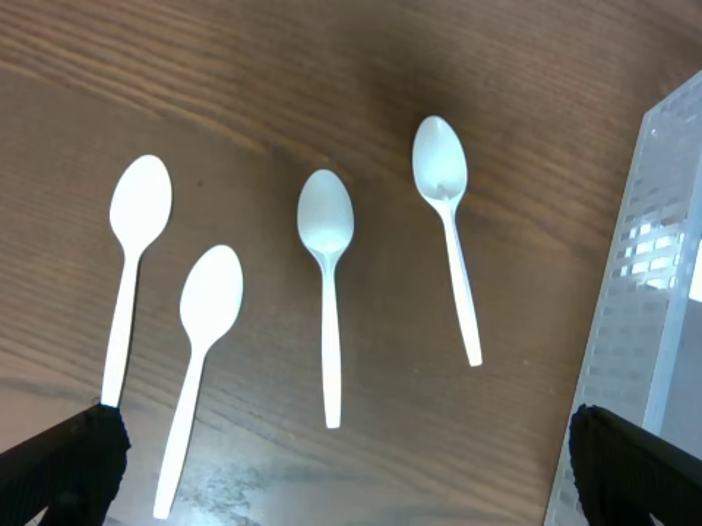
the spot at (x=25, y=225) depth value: 30 centimeters
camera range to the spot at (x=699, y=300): 34 centimeters
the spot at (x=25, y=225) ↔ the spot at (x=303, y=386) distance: 21 centimeters
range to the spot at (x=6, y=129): 31 centimeters
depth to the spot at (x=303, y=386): 30 centimeters
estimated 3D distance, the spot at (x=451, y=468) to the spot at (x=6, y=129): 36 centimeters
